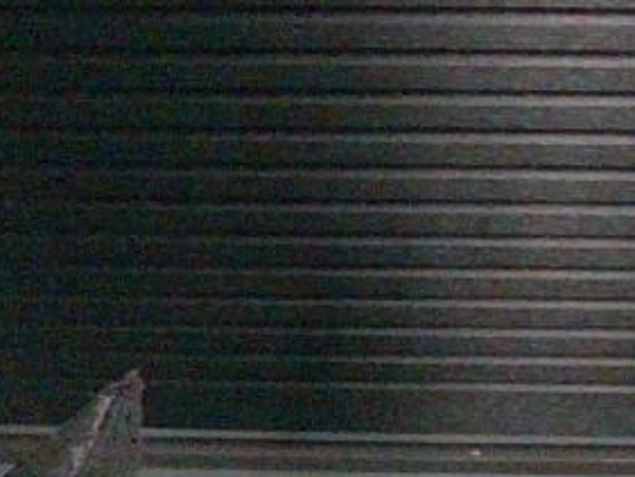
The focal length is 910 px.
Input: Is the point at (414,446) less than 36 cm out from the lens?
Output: No.
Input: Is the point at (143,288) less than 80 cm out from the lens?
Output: Yes.
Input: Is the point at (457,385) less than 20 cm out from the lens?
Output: No.
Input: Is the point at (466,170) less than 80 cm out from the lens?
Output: Yes.
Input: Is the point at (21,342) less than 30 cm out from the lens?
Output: No.
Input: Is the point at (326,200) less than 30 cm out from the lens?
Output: No.
